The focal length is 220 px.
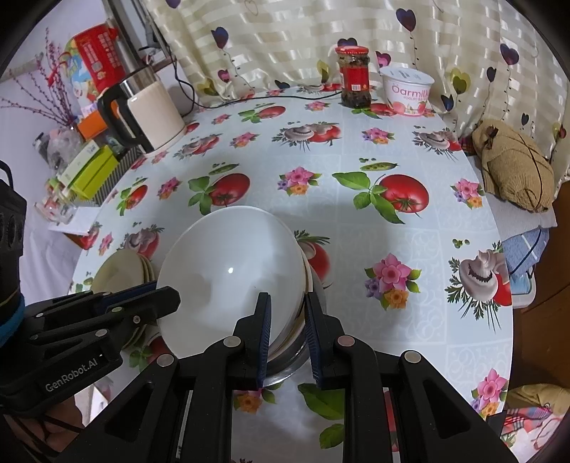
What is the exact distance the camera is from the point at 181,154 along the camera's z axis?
1.390 ft

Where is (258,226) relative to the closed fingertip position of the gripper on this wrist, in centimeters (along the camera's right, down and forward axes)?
(-1.9, -4.8, 2.7)

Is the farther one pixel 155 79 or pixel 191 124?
pixel 191 124

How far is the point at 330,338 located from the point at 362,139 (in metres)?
0.329

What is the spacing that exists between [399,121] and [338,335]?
16.26 inches

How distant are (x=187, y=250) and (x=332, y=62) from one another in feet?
1.721

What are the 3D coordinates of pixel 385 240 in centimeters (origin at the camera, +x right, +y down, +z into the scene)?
(10.7, -0.2, 21.5)

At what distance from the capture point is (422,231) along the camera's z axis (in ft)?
0.687

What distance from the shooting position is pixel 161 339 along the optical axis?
0.211m

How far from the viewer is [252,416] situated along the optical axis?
153 mm

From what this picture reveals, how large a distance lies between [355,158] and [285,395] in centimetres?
30.7

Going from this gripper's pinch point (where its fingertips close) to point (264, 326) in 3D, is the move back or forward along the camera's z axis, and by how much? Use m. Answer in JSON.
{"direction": "back", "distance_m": 0.039}

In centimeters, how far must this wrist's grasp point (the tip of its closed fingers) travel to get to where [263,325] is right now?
4.0

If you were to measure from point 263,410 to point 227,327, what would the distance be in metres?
0.090

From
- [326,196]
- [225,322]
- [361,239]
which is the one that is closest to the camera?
[225,322]

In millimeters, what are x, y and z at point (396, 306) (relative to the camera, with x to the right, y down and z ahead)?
(104, 60, 178)

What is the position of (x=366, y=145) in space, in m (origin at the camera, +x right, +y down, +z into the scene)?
(0.130, -0.153, 0.304)

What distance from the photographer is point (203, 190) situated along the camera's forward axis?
328 mm

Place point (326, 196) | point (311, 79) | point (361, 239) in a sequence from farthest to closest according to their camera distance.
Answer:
point (311, 79), point (326, 196), point (361, 239)

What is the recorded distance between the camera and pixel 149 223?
12.71 inches

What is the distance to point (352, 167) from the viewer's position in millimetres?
282

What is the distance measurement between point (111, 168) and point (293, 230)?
0.598m

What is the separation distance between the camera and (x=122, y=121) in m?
0.355

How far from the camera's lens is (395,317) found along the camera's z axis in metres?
0.174

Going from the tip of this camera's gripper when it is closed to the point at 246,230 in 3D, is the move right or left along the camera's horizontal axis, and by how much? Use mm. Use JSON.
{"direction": "left", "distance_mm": 30}

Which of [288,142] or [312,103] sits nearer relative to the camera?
[288,142]

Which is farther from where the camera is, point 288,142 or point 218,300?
point 288,142
